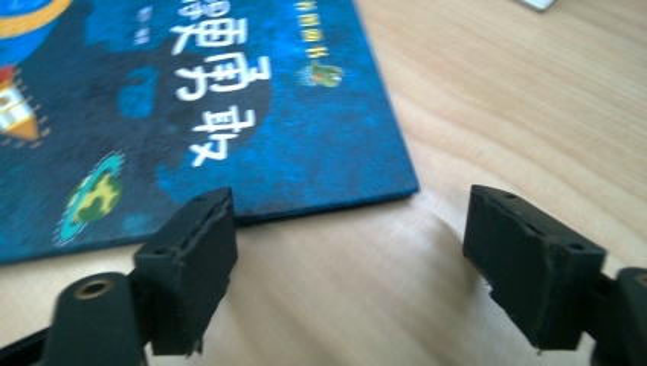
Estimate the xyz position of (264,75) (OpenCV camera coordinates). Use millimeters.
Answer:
(-23, -43, 132)

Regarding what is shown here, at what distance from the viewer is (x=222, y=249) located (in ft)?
0.25

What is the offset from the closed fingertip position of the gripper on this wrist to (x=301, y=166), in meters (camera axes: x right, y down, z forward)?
(-0.016, -0.012, 0.001)

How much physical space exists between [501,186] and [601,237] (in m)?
0.03

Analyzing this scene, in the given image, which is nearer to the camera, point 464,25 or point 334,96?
point 334,96

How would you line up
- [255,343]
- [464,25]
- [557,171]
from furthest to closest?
[464,25]
[557,171]
[255,343]

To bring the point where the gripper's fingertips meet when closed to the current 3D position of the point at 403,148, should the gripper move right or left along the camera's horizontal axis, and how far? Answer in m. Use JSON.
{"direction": "right", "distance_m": 0.020}

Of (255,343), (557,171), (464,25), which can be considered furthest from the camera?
(464,25)

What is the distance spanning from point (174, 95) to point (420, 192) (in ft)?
0.30

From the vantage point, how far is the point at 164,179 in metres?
0.10

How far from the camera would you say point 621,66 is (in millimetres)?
138

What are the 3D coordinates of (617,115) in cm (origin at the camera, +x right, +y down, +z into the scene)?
(11.3, -2.6, 12.7)

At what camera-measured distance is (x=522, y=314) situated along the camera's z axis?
0.07 metres

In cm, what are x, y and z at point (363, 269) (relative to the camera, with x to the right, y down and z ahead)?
(1.2, 2.6, 10.1)

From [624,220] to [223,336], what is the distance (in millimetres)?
131

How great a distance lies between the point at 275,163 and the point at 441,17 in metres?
0.11

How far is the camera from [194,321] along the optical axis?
6.4 cm

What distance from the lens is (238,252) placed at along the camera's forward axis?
103 mm

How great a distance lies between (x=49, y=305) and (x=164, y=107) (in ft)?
0.22

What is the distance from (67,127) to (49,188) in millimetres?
20

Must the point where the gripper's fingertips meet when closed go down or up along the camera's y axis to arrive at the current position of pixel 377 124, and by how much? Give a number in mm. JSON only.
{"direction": "up", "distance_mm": 28}

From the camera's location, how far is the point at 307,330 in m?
0.09

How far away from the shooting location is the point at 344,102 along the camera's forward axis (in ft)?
0.41

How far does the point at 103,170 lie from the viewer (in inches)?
3.84

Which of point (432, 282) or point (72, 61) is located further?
point (72, 61)

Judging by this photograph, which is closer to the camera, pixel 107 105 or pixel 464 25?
pixel 107 105

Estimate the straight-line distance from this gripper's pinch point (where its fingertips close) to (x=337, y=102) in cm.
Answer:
3.9
